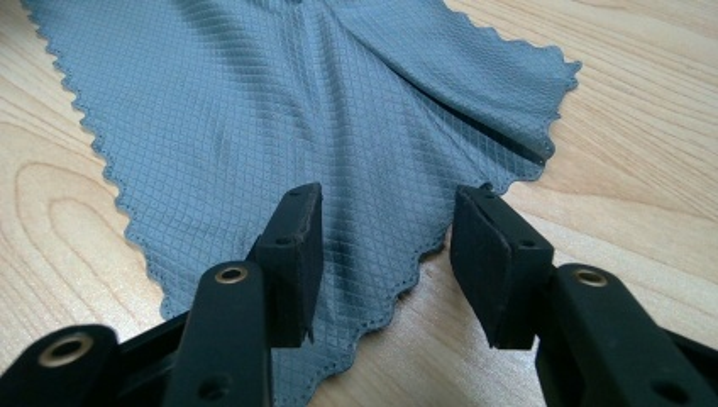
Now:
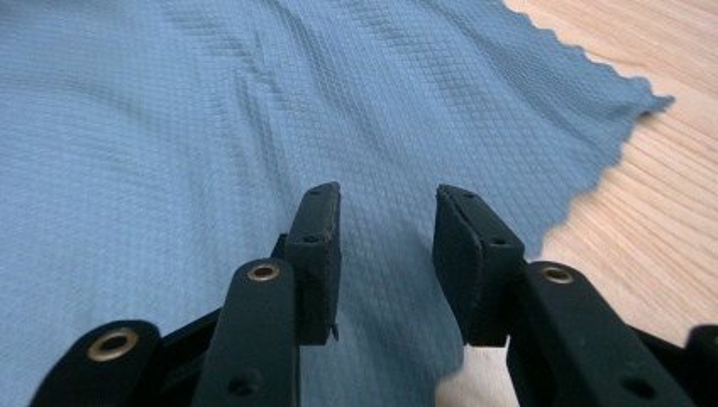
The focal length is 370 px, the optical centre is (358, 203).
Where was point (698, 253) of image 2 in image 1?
[687, 144]
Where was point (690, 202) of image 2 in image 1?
[675, 107]
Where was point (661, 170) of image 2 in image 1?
[647, 84]
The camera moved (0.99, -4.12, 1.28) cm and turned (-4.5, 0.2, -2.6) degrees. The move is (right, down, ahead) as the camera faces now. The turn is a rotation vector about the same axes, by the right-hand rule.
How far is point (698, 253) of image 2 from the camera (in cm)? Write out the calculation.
Same point in image 1: (687, 144)
Lens distortion: small
Without the rotation = (687, 144) rotated by (4.5, -0.2, 2.6) degrees = (692, 129)
Shift in y = 129 − 253 = -124 px
Pixels from centre = 129 − 203 = -74 px
Depth = (focal length × move down − pixels from centre × move ahead) / shift = (370 × (-4.12) − (-74) × 1.28) / (-124) = (-1524.4 − (-94.72)) / (-124) = -1429.68 / (-124) = 11.5 cm
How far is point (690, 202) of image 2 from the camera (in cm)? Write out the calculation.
Same point in image 1: (675, 107)
Lens distortion: small
Without the rotation = (675, 107) rotated by (4.5, -0.2, 2.6) degrees = (685, 91)
Shift in y = 91 − 202 = -111 px
Pixels from centre = 91 − 203 = -112 px
Depth = (focal length × move down − pixels from centre × move ahead) / shift = (370 × (-4.12) − (-112) × 1.28) / (-111) = (-1524.4 − (-143.36)) / (-111) = -1381.04 / (-111) = 12.4 cm
